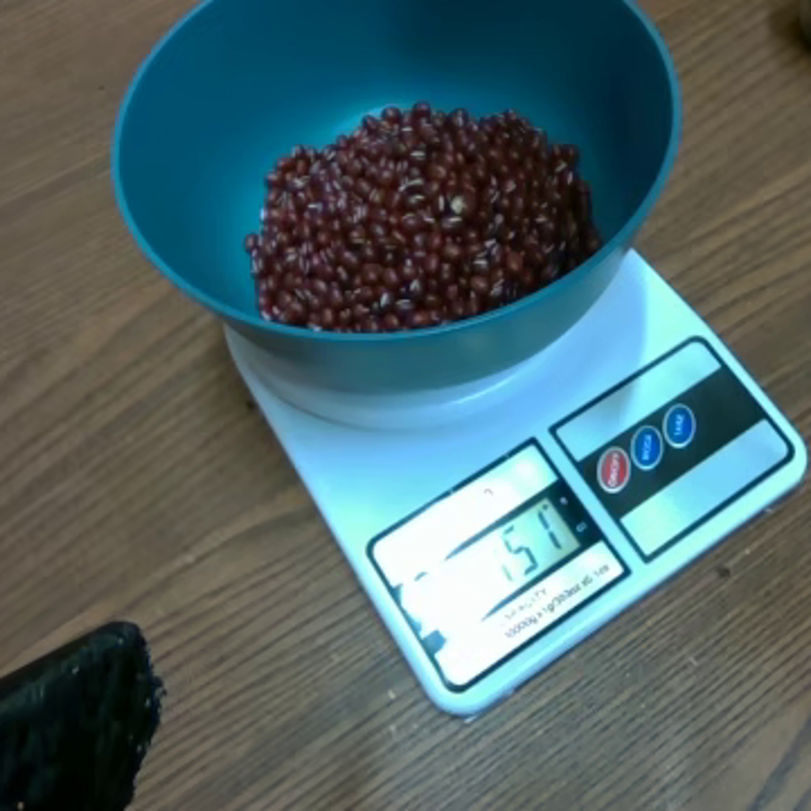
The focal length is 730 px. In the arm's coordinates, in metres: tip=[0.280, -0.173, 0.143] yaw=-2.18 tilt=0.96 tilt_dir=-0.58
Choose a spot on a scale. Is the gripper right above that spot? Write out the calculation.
Scale: at (332, 451)
Where the gripper would land: (529, 750)
Offset right in the image ≈ -0.067 m
Offset up in the image ≈ 0.092 m
Image right, in the arm's axes = (cos(yaw), sin(yaw)) = (cos(-2.18), sin(-2.18)) = (-0.572, -0.820)
Image up, in the arm's axes = (-sin(yaw), cos(yaw)) = (0.820, -0.572)
Move = offset right · image right + offset up · image up = -0.067 · (-0.572, -0.820) + 0.092 · (0.820, -0.572) = (0.114, 0.002) m
Target = tip + move = (0.280, -0.173) + (0.114, 0.002) = (0.394, -0.171) m
Length of the move = √(0.114² + 0.002²) = 0.114 m
Lined up (within 0.02 m)? 0.114 ≥ 0.02, so no
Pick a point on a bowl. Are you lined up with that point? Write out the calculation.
Bowl: at (176, 183)
Where the gripper would land: (529, 750)
Offset right in the image ≈ -0.112 m
Offset up in the image ≈ 0.160 m
Image right, in the arm's axes = (cos(yaw), sin(yaw)) = (cos(-2.18), sin(-2.18)) = (-0.572, -0.820)
Image up, in the arm's axes = (-sin(yaw), cos(yaw)) = (0.820, -0.572)
Move = offset right · image right + offset up · image up = -0.112 · (-0.572, -0.820) + 0.160 · (0.820, -0.572) = (0.195, 0.000) m
Target = tip + move = (0.280, -0.173) + (0.195, 0.000) = (0.475, -0.173) m
Length of the move = √(0.195² + 0.000²) = 0.195 m
Lined up (within 0.02 m)? 0.195 ≥ 0.02, so no
